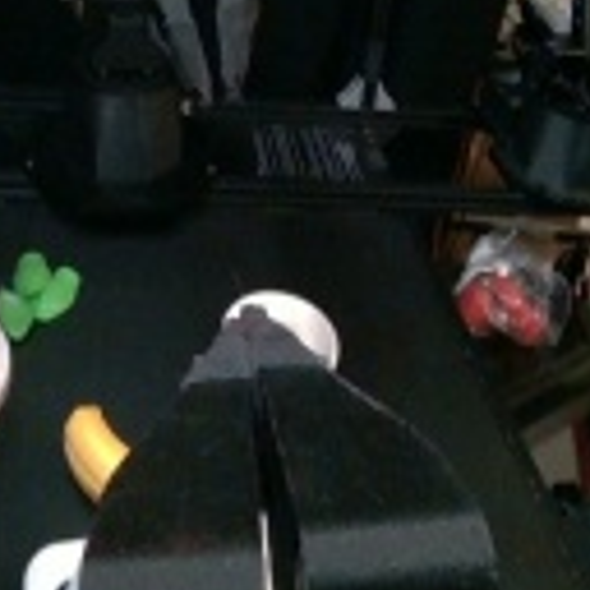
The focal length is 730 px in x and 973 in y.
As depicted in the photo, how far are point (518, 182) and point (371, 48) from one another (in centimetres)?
24.3

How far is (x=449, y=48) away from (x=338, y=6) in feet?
0.555

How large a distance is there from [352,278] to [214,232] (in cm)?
14.6

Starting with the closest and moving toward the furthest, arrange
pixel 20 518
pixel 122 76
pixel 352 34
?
1. pixel 20 518
2. pixel 122 76
3. pixel 352 34

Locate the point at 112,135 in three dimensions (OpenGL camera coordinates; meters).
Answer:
(-0.189, 0.124, -0.733)

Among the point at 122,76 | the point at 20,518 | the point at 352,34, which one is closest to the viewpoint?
the point at 20,518

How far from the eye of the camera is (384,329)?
68.3 cm

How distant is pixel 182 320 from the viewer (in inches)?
25.66

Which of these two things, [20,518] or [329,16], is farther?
[329,16]

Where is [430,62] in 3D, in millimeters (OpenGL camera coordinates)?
(191, 248, -1030)

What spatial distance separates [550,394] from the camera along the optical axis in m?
1.031

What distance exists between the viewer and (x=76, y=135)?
2.499 ft

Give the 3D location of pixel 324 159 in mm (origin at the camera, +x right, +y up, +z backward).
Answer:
(36, 126, -893)

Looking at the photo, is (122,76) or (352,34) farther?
(352,34)

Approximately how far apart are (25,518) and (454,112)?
75.6 centimetres

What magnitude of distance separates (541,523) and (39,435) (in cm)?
37.9

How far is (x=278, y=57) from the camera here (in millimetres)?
995

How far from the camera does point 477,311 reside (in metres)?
1.069

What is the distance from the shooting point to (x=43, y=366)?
0.590m

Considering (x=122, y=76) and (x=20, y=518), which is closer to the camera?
(x=20, y=518)

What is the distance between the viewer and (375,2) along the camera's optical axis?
97.5cm

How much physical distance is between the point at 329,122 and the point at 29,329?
47.6 centimetres

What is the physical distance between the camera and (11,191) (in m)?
0.750
